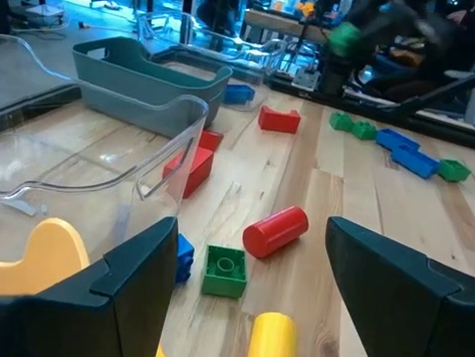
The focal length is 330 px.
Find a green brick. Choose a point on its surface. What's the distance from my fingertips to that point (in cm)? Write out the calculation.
Where the fingertips would meet: pixel (250, 236), depth ≈ 11.0 cm
Green brick: pixel (225, 271), depth ≈ 24.1 cm
Forward = object depth - fingertip depth = 24.1 - 11.0 = 13.1 cm
Right of the fingertips ≈ -0.7 cm
Down from the fingertips ≈ 4.8 cm
Distance = √(forward² + right² + down²) = √(13.1² + (-0.7)² + 4.8²) = 14.0 cm
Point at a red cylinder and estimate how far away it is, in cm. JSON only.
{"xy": [275, 229], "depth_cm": 28.2}
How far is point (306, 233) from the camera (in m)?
0.324
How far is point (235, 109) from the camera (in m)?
0.574
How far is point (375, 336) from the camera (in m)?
0.076
